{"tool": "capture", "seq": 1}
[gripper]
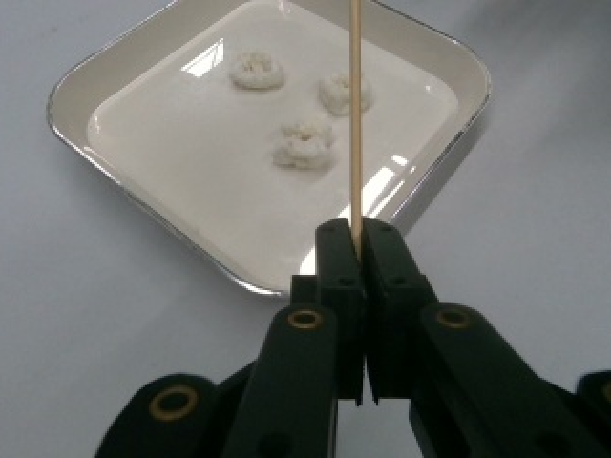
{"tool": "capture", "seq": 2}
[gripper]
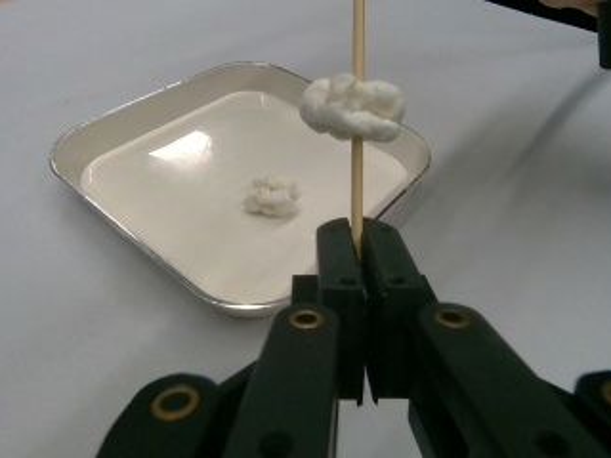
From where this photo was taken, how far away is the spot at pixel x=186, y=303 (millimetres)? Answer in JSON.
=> {"answer_mm": 167}
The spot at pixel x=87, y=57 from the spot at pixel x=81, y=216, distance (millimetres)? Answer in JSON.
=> {"answer_mm": 165}
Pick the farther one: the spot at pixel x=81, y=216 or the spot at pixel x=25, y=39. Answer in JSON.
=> {"answer": "spot at pixel x=25, y=39"}
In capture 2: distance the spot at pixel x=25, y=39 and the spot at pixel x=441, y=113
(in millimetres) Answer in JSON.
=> {"answer_mm": 313}
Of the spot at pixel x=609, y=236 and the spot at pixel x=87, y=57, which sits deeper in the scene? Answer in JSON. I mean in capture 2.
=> {"answer": "spot at pixel x=87, y=57"}
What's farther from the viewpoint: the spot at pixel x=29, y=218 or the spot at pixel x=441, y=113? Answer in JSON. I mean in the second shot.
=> {"answer": "spot at pixel x=441, y=113"}
